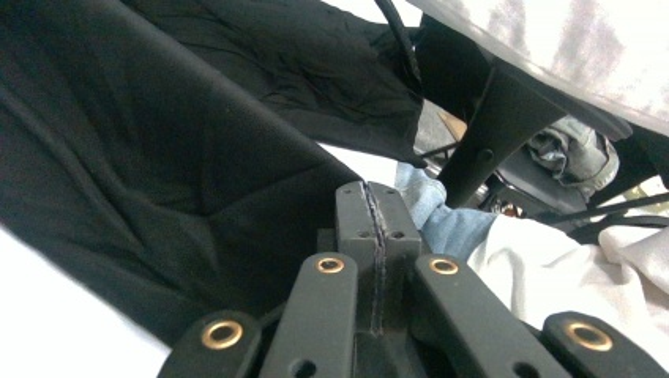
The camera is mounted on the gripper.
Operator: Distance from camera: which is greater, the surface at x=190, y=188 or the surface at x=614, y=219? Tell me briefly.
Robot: It's the surface at x=614, y=219.
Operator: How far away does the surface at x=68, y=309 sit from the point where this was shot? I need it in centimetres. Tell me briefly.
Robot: Estimated at 11.6 cm.
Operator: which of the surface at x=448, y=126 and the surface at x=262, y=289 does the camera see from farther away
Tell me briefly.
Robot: It would be the surface at x=448, y=126.
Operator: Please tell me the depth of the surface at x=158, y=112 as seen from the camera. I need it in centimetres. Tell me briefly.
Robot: Its depth is about 14.4 cm.
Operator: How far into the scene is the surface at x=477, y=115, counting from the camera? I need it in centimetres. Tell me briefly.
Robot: Estimated at 45.4 cm.
